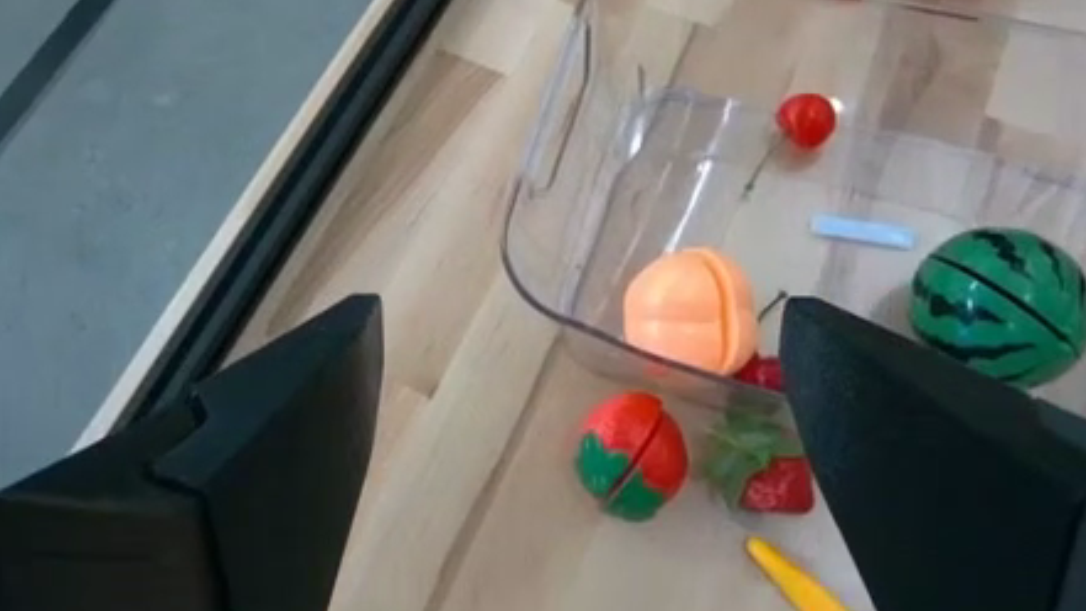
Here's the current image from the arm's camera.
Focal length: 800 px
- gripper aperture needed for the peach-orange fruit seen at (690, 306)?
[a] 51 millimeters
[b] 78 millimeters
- a
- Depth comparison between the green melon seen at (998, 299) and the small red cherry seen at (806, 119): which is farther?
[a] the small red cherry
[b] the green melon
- a
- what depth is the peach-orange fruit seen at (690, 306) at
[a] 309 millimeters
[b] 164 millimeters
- a
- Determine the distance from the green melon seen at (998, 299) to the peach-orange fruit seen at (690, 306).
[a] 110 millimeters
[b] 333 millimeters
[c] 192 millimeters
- a
